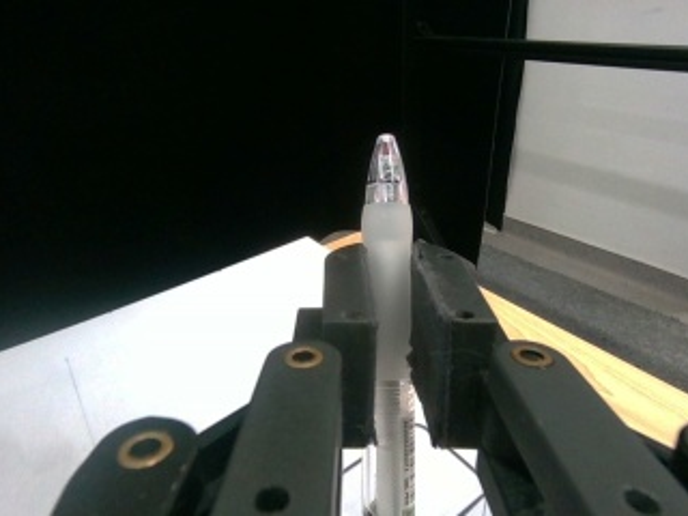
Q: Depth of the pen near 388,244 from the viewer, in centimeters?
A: approximately 9.4 cm
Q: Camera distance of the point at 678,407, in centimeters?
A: approximately 36.5 cm
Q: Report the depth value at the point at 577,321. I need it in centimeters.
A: approximately 145.0 cm
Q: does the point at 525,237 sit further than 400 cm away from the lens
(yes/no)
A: no
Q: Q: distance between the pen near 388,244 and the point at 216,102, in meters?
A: approximately 1.017 m
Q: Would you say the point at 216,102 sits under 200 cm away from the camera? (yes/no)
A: yes
